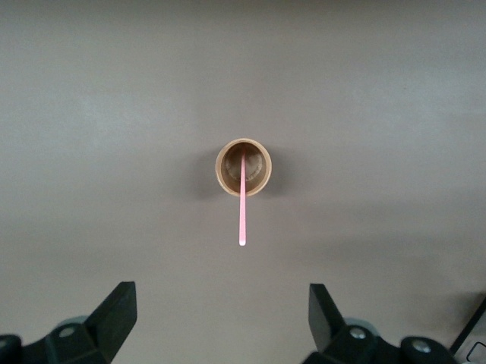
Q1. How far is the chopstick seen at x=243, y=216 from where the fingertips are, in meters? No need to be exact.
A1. 0.22 meters

